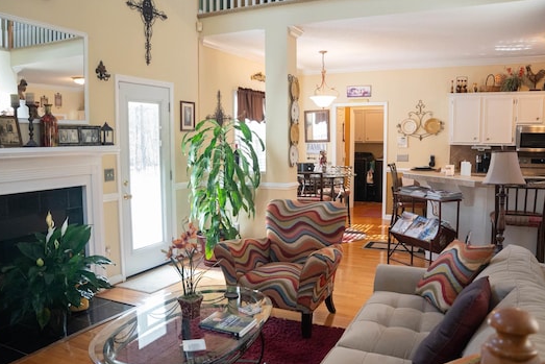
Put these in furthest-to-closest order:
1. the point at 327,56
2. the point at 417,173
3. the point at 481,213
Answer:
the point at 327,56, the point at 417,173, the point at 481,213

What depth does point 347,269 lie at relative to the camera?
525 centimetres

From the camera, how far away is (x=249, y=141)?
210 inches

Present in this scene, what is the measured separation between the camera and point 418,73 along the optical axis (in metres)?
7.95

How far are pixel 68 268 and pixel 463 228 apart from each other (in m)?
4.17

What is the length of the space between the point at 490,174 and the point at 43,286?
353 cm

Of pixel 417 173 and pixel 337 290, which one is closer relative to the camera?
pixel 337 290

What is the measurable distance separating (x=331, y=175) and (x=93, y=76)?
13.4 ft

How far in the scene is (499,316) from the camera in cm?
74

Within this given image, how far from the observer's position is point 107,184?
184 inches

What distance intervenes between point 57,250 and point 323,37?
4.13m

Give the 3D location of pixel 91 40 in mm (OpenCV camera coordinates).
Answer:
(-1719, -1342, 4408)

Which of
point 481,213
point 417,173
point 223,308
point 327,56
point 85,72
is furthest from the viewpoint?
point 327,56

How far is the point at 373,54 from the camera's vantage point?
7.28 m

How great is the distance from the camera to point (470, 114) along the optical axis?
756cm

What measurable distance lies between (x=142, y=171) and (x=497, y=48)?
5181mm

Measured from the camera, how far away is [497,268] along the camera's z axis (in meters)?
2.47

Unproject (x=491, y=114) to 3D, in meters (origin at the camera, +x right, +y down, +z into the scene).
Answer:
(3.39, -1.05, 7.45)

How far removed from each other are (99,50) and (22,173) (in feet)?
4.94

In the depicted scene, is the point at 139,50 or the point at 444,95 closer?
the point at 139,50

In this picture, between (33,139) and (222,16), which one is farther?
(222,16)

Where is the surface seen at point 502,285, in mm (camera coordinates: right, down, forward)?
(1025, 461, 2136)

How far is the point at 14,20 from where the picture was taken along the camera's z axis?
11.9 ft
